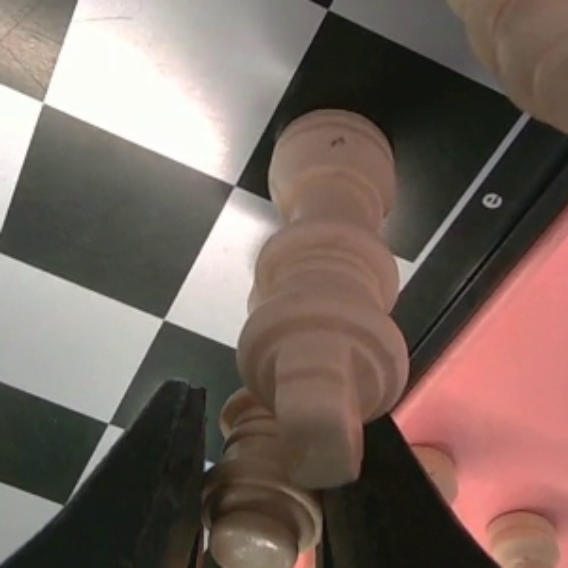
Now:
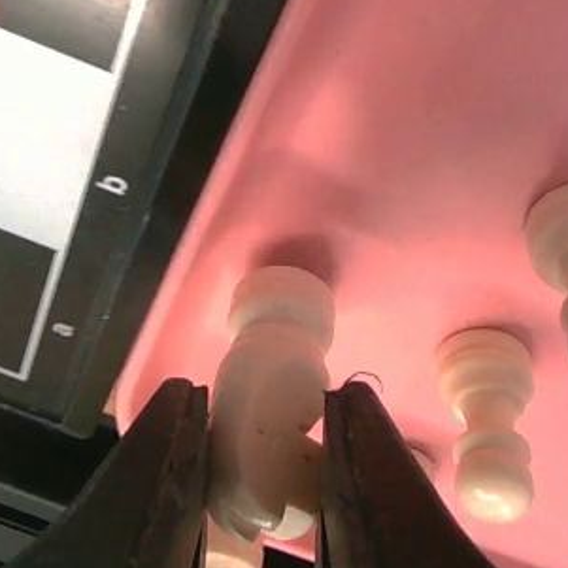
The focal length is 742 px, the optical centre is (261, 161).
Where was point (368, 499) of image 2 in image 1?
on the gripper
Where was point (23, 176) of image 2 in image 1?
hidden
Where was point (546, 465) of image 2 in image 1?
out of view
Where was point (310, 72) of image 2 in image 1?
hidden
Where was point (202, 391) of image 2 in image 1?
on the gripper
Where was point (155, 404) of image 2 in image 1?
on the gripper
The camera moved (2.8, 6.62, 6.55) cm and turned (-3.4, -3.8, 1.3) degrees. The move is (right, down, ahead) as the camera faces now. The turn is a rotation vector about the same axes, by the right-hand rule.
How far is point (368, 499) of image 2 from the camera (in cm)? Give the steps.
Match in image 1: it moves with the camera, so can't triangulate
Depth by eye ≈ 6.3 cm
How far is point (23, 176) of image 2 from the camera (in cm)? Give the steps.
Match in image 1: hidden, so can't triangulate
Depth by eye ≈ 10.0 cm
